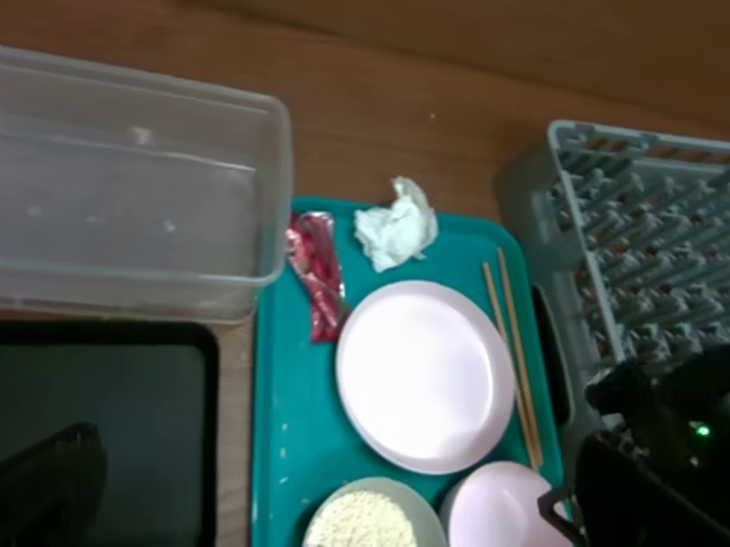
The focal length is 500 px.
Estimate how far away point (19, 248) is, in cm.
43.2
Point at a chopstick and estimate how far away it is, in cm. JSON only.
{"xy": [526, 411], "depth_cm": 51.2}
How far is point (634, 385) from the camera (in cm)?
34.0
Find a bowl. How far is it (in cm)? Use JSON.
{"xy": [488, 509], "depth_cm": 45.1}
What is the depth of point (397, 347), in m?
0.497
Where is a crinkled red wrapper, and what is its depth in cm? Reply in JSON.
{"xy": [314, 259], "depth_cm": 49.2}
